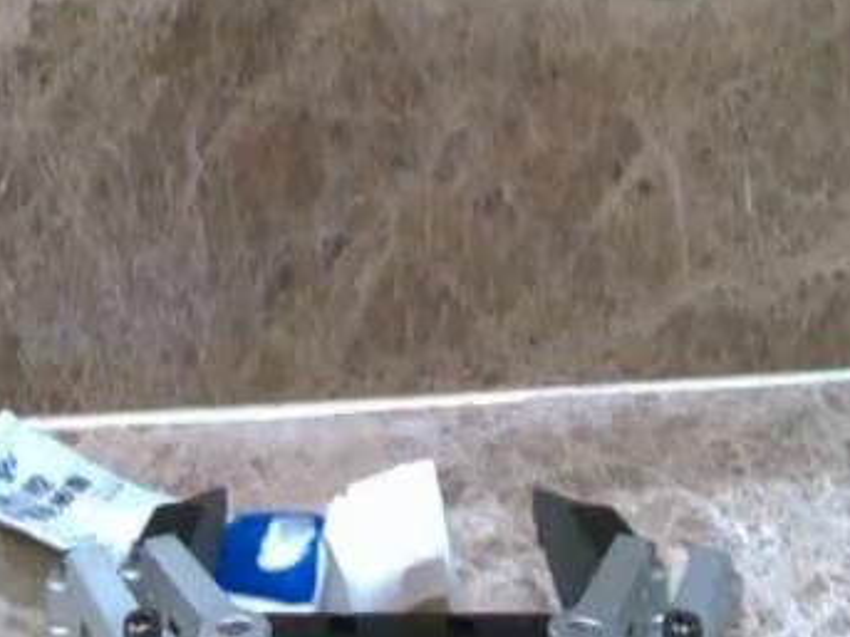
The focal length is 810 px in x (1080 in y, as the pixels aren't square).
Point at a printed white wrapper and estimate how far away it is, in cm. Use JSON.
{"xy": [13, 469], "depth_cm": 24.5}
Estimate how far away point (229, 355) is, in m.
0.279
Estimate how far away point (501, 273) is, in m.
0.284
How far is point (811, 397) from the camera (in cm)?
30.0
